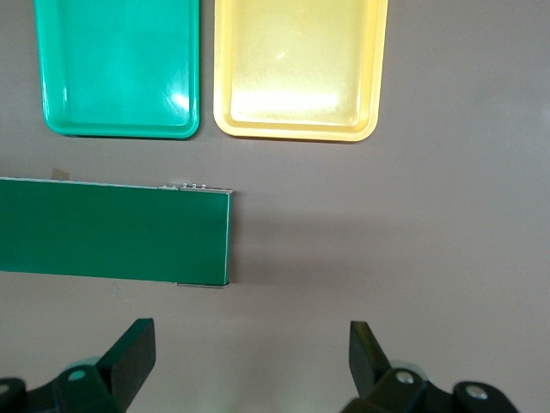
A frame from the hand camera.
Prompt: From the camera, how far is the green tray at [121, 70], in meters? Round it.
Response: 0.54

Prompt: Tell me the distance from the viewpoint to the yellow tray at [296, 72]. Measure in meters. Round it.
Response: 0.55

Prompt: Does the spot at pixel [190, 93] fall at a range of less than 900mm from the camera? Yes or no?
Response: yes

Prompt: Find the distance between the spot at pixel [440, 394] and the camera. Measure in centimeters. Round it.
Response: 10

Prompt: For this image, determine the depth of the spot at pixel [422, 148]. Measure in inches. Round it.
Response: 22

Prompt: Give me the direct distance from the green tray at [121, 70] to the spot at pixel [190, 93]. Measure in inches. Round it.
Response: 5

